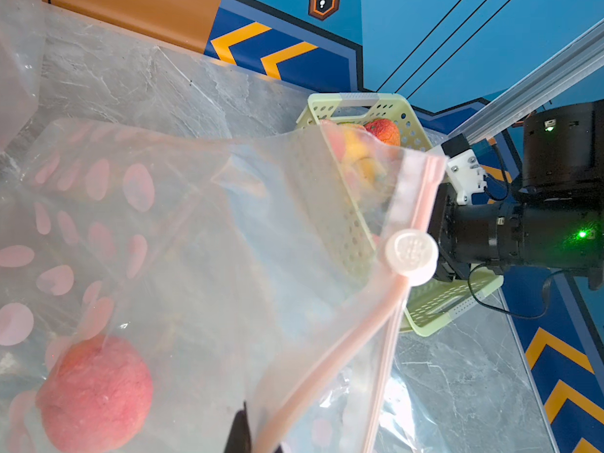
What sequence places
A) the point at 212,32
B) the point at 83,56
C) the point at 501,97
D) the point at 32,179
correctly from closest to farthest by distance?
1. the point at 32,179
2. the point at 83,56
3. the point at 212,32
4. the point at 501,97

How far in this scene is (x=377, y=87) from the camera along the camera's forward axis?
642 mm

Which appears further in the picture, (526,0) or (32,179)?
(526,0)

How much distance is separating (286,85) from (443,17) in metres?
0.249

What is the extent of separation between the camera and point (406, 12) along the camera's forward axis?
1.708 ft

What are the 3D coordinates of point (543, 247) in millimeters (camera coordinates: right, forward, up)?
(203, 313, -18)

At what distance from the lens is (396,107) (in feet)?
1.780

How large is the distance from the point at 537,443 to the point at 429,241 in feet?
1.939

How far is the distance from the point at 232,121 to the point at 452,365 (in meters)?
0.448

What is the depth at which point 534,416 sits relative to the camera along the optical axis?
0.548 metres

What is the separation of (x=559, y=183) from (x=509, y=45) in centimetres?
41.9

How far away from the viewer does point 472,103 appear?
2.405 feet

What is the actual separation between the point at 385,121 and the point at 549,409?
55.1 centimetres

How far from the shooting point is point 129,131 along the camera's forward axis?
0.353 m

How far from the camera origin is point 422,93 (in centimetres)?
67.7

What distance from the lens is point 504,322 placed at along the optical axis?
1.981 feet

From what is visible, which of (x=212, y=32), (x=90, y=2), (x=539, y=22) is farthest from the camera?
(x=539, y=22)

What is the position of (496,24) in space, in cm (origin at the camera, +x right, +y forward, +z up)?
(29.7, 57.5, 29.4)

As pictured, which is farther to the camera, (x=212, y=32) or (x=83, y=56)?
(x=212, y=32)

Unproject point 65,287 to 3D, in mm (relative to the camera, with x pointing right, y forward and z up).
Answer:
(-212, 264, -51)

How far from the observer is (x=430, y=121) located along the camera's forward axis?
0.758m

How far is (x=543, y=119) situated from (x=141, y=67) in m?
0.429
